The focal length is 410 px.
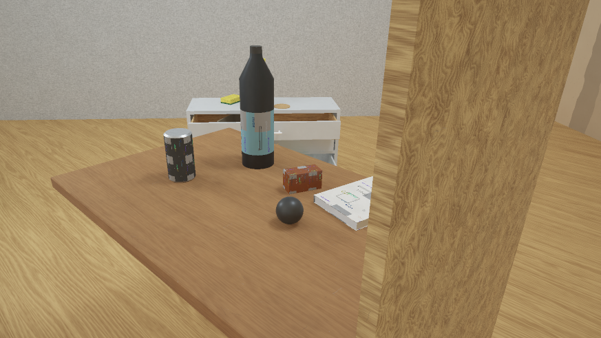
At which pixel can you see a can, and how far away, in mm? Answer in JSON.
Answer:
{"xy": [180, 155], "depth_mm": 961}

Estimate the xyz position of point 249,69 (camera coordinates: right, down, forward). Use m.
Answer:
(-0.125, -0.242, 0.989)

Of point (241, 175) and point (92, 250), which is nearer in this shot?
point (241, 175)

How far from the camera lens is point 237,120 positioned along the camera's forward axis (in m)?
2.109

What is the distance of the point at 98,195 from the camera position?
3.030 ft

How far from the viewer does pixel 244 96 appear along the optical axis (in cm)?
101.0

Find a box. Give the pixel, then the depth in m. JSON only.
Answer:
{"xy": [302, 179], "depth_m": 0.951}

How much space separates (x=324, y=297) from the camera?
0.639 m

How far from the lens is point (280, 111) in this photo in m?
2.036

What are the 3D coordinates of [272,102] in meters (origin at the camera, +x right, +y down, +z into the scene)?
(-0.072, -0.170, 1.032)

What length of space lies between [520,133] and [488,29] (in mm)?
261

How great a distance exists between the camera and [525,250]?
6.488 feet

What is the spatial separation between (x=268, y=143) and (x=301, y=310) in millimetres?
538

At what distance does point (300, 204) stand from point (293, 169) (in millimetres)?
162

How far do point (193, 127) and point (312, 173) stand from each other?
108.1 centimetres

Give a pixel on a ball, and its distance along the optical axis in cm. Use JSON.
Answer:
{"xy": [289, 210], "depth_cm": 80.0}

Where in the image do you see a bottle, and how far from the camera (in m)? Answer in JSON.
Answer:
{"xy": [257, 111], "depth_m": 1.015}

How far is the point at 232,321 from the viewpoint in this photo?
588mm

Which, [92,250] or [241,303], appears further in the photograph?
[92,250]

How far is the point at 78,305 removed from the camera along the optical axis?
1.564 metres

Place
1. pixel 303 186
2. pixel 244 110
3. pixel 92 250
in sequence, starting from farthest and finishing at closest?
pixel 92 250, pixel 244 110, pixel 303 186
